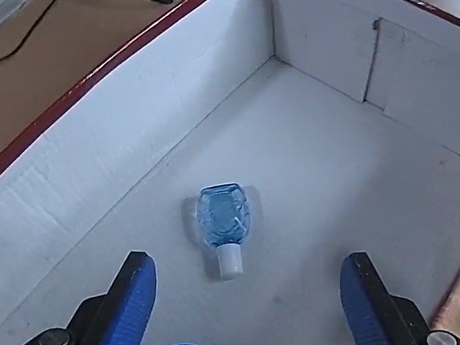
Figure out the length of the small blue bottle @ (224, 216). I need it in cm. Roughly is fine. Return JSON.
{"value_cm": 6}
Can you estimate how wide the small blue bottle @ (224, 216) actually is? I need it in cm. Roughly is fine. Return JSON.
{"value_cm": 3}
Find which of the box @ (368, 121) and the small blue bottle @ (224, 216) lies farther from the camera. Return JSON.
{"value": "box"}
